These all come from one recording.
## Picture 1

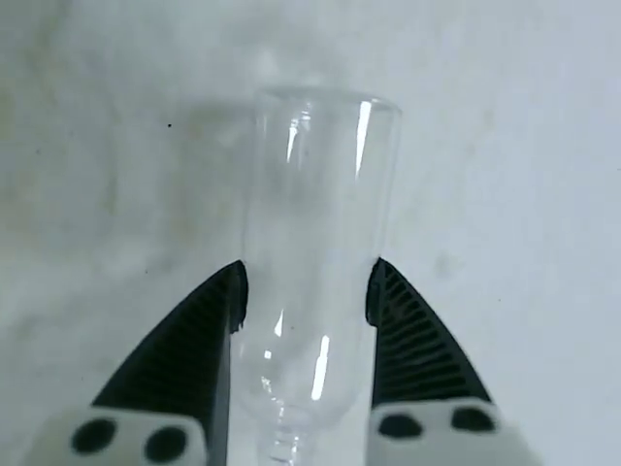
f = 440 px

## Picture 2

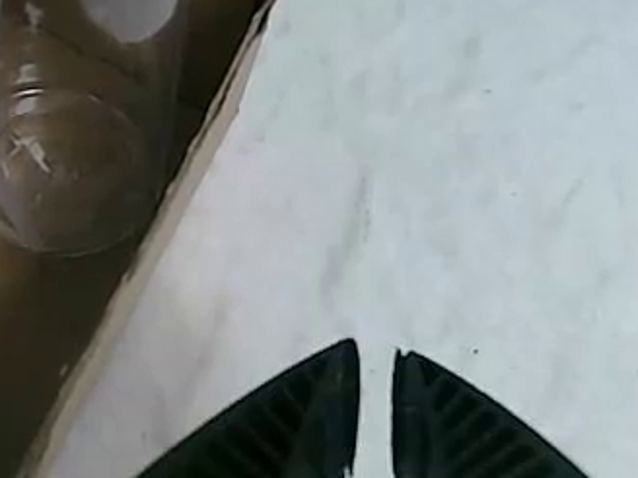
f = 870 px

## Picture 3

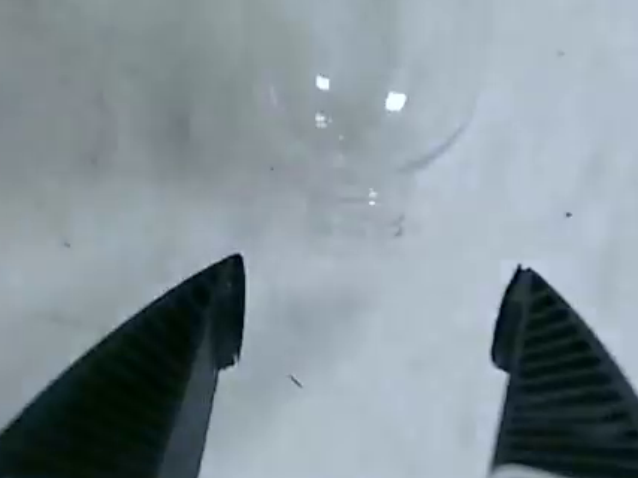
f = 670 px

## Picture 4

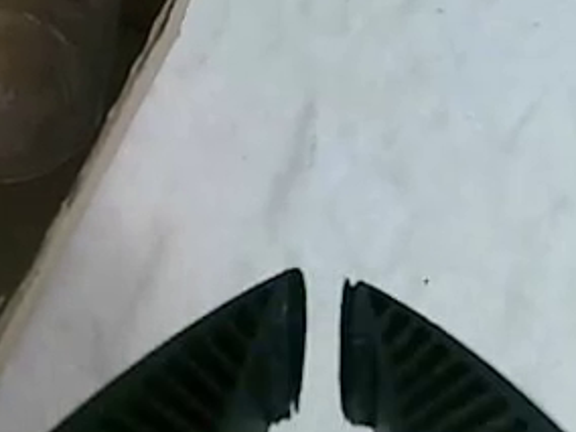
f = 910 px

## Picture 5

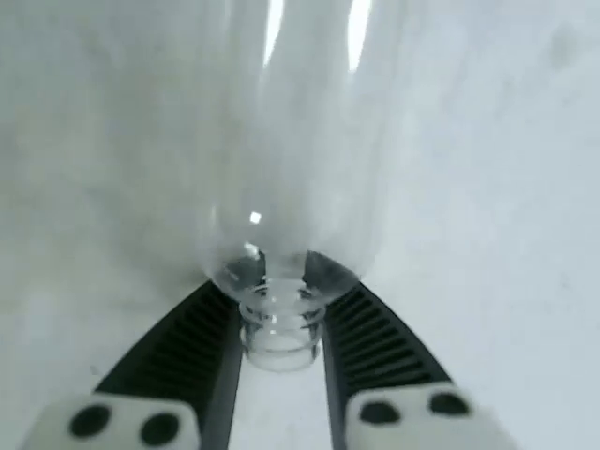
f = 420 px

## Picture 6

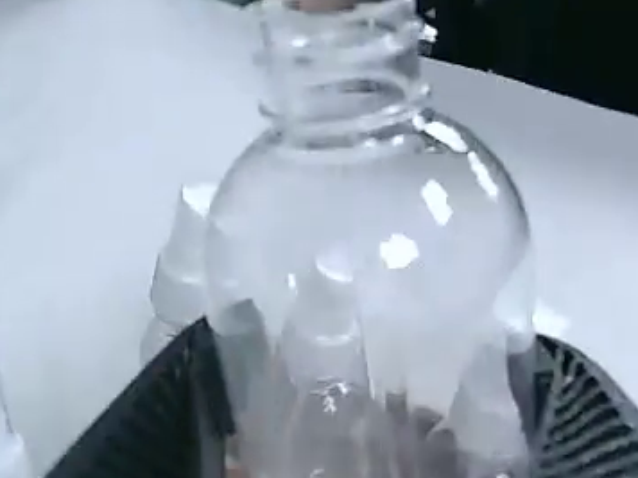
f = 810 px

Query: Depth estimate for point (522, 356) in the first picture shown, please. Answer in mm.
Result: Roughly 169 mm.
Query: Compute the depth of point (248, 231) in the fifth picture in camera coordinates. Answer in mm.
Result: Estimated at 119 mm.
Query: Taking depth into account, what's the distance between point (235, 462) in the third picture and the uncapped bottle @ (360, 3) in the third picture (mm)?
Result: 107 mm
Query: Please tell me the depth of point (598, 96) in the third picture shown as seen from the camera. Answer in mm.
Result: Roughly 149 mm from the viewpoint.
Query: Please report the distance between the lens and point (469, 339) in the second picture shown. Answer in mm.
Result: Roughly 204 mm.
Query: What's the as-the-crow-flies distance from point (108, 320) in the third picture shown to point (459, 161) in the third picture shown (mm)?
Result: Somewhere around 85 mm.
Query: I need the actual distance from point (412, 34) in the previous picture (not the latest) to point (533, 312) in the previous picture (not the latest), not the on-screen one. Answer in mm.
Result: Roughly 99 mm.
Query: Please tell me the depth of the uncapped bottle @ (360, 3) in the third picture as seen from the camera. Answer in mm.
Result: 139 mm from the camera.
